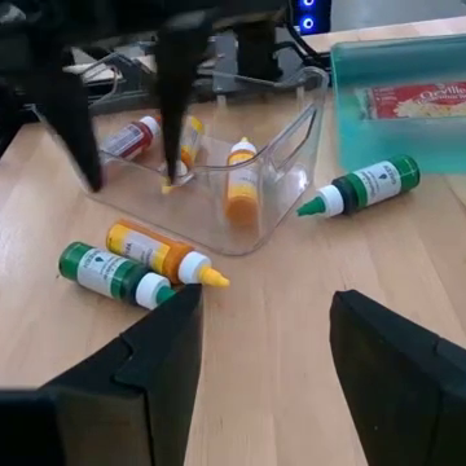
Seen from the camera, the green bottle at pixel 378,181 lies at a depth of 0.380 m.
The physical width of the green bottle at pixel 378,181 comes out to 0.034 m.
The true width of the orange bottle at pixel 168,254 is 0.030 m.
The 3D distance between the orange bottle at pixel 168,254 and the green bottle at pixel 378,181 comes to 0.198 m.
